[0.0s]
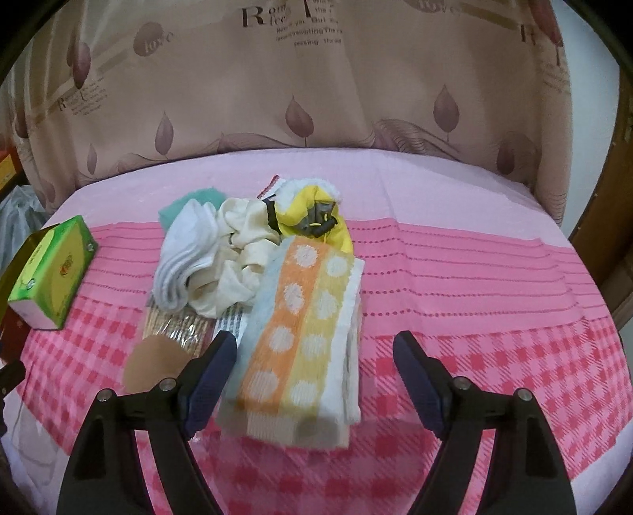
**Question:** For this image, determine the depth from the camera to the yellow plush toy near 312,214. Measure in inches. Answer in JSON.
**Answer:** {"answer_in": 6.7}

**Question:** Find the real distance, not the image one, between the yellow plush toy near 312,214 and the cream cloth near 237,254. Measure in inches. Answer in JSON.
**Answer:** {"answer_in": 2.3}

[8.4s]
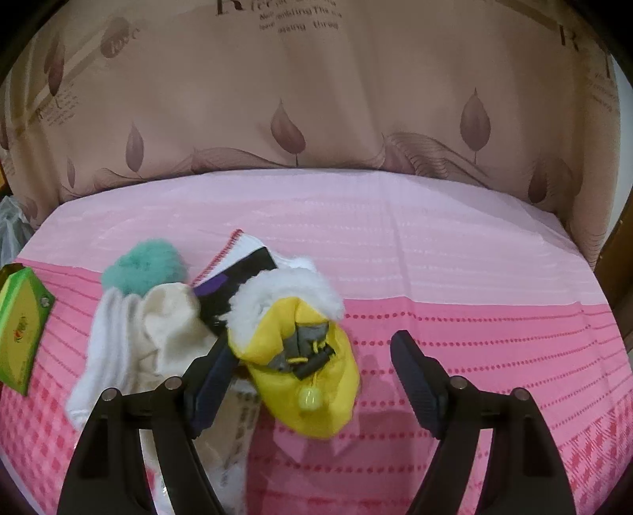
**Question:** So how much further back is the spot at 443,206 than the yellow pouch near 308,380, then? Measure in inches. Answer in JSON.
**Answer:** {"answer_in": 6.2}

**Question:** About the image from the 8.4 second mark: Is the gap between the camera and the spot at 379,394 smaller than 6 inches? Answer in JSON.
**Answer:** {"answer": true}

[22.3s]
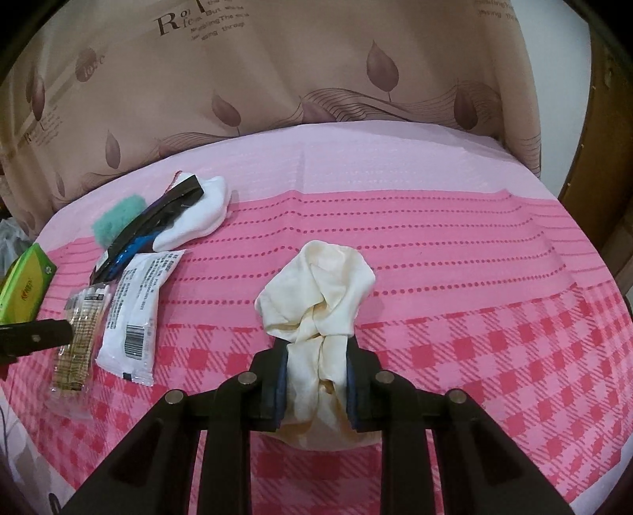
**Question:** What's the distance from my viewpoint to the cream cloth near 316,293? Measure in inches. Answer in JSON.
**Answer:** {"answer_in": 4.2}

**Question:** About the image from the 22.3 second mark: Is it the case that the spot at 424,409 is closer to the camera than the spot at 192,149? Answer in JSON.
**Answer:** {"answer": true}

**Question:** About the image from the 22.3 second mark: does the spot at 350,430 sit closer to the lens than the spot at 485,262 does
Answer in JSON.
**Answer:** {"answer": true}

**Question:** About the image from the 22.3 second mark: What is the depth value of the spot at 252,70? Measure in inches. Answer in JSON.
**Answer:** {"answer_in": 10.3}

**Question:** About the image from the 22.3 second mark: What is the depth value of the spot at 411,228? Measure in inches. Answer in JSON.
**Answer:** {"answer_in": 7.0}

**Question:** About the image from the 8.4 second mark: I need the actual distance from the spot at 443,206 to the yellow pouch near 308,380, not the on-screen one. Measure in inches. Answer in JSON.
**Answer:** {"answer_in": 10.0}

